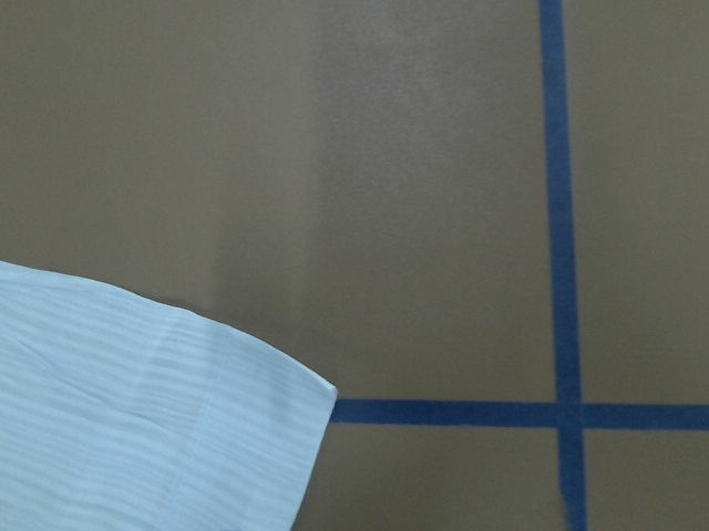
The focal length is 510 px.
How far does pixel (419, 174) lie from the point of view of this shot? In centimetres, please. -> 22.1 cm
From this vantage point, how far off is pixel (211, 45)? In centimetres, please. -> 23.6 cm
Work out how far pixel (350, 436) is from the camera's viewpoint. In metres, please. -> 0.209 m
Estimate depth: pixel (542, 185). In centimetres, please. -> 21.6 cm
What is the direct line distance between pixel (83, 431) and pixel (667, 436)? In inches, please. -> 9.4 in
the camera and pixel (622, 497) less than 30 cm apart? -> Yes
